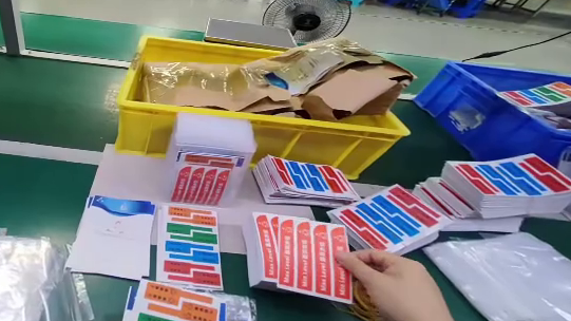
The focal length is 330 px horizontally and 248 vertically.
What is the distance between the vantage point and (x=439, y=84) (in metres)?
1.080

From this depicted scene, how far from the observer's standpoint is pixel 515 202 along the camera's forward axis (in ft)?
2.408

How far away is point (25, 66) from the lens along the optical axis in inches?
26.43

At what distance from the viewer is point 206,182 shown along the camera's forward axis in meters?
0.523

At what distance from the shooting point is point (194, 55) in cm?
70.0

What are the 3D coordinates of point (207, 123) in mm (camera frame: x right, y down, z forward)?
(-106, -67, 498)

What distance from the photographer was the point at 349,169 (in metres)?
0.754

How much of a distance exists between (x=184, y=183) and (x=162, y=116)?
0.143 meters

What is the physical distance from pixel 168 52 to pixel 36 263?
22.45 inches

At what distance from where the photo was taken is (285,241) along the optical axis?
49.0cm

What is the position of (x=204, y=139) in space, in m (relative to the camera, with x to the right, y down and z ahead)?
(-0.106, -0.032, 0.480)

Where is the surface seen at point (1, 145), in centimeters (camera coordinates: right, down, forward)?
(-47.0, -1.0, 46.9)

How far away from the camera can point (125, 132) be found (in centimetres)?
53.3

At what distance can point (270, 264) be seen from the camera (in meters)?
0.470

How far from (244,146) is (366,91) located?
233 millimetres
